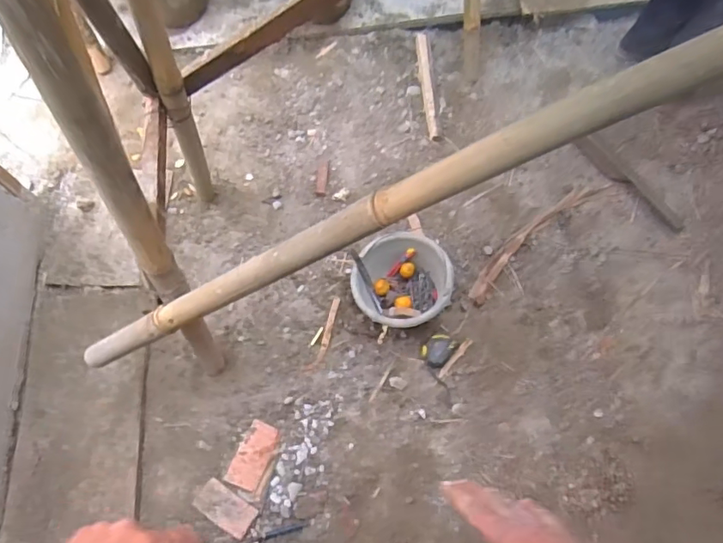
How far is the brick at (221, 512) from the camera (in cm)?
125.0
